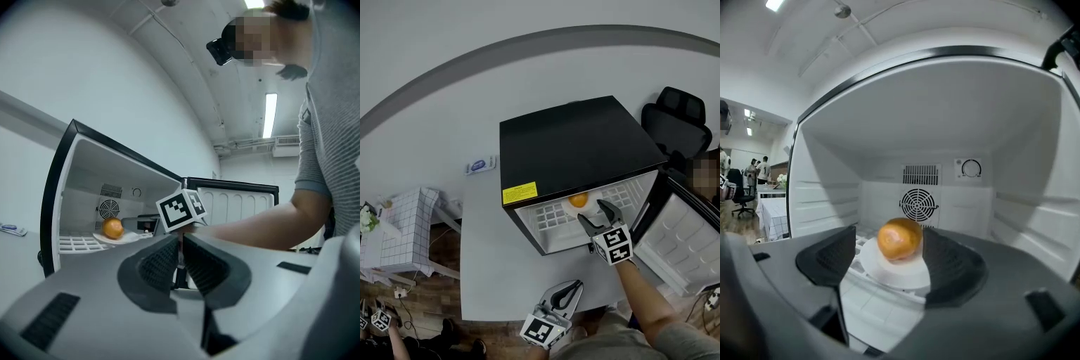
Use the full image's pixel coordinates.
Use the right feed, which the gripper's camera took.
The depth of the white plate at (893, 272) is 129 millimeters.
In the comparison between the orange at (900, 239) and the spot at pixel (912, 106), the closer to the camera is the spot at pixel (912, 106).
The spot at pixel (839, 260) and the white plate at (893, 272) are 111 millimeters apart.
